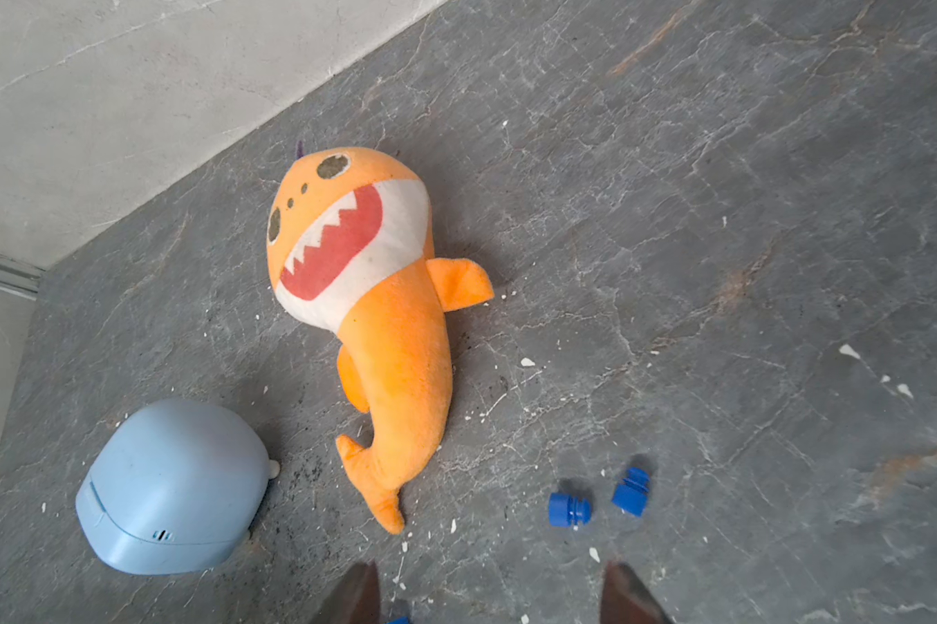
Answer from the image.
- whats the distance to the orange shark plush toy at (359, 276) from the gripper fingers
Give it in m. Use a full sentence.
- The distance separating the orange shark plush toy at (359, 276) from the fingertips is 0.201 m.
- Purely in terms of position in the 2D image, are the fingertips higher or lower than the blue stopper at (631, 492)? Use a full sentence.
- The fingertips are lower in the 2D image.
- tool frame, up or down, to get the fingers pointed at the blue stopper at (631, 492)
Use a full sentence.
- For pointing at the blue stopper at (631, 492), the required vertical shift in the gripper's frame is down.
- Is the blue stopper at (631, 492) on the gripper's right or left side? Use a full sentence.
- With the gripper as reference, the blue stopper at (631, 492) sits to the right.
